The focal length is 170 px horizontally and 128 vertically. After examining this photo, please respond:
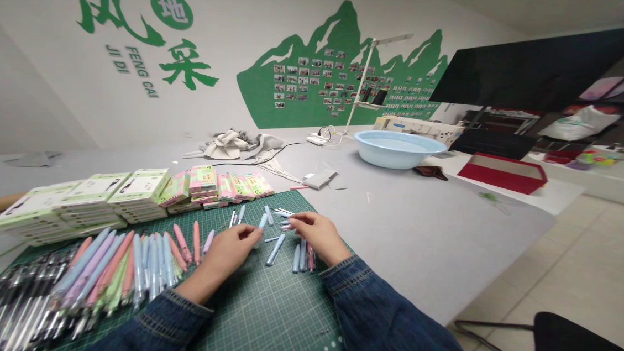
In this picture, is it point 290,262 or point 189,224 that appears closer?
point 290,262

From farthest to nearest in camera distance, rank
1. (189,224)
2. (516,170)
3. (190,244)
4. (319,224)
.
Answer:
(516,170), (189,224), (190,244), (319,224)

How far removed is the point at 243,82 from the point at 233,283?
125.88 inches

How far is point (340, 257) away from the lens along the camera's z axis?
0.27 metres

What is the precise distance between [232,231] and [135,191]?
298 mm

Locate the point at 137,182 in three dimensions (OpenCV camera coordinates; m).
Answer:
(-0.453, 0.023, 0.415)

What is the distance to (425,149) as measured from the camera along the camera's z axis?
2.825 ft

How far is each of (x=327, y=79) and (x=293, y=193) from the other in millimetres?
3336

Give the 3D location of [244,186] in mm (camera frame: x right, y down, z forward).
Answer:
(-223, 50, 546)

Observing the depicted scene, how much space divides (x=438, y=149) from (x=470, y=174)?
0.650 ft

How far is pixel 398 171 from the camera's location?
825 mm

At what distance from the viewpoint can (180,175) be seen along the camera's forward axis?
20.09 inches

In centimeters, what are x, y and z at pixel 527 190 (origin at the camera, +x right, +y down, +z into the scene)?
(88.2, 8.1, 75.6)

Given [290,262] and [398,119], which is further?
[398,119]

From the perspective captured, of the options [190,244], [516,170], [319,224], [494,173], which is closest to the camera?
[319,224]

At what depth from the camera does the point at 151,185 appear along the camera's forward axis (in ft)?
1.34

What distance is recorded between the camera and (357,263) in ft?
0.87

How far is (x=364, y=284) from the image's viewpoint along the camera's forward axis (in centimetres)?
24.6

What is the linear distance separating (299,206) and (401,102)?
546.6cm

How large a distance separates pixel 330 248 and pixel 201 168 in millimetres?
520

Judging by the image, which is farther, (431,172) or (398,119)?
(398,119)

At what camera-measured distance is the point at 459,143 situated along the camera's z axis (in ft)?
7.17

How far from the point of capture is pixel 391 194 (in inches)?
25.18
